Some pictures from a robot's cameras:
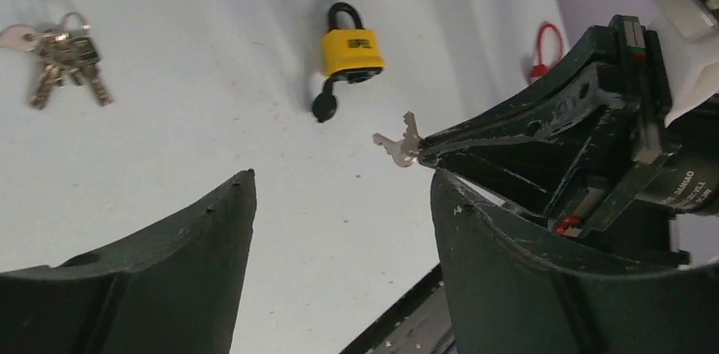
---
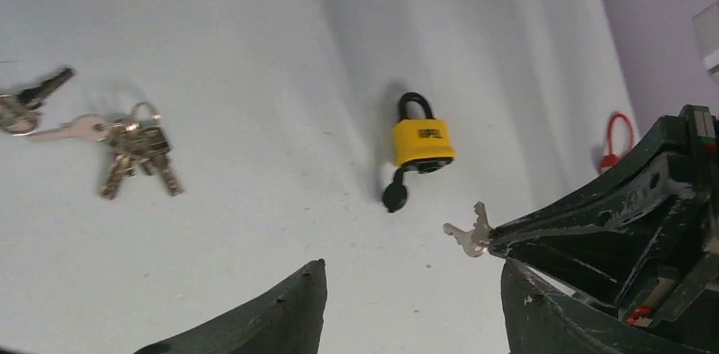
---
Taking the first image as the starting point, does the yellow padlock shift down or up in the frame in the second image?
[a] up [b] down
[b] down
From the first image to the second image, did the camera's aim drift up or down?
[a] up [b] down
[a] up
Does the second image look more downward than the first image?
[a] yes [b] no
[b] no
